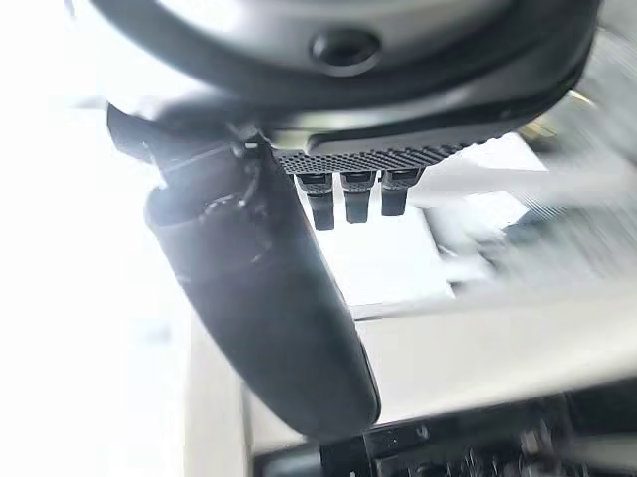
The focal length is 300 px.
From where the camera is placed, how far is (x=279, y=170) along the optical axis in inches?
2.45

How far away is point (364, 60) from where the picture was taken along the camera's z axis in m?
0.046

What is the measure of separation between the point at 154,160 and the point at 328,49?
0.118 feet

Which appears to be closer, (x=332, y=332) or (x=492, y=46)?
(x=492, y=46)

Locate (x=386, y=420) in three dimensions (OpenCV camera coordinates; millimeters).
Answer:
(63, 158, 278)

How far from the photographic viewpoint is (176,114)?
0.052 m

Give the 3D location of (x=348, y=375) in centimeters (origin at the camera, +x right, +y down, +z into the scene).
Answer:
(0.8, 3.2, 7.6)

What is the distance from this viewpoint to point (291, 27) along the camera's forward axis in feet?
0.139

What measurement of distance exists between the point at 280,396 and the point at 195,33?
72mm

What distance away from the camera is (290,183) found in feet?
0.213

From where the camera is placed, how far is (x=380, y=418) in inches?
10.96

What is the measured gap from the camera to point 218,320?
6.3 centimetres

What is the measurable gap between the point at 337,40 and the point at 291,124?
1.5 cm

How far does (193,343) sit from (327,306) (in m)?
0.201

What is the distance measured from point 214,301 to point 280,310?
14 mm

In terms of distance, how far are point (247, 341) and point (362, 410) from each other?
0.135ft

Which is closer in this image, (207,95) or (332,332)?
(207,95)

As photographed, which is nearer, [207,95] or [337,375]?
[207,95]

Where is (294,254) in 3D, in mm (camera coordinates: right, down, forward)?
(-5, 1, 63)

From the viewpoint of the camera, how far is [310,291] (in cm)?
6.5

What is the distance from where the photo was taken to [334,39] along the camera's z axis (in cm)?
4.3
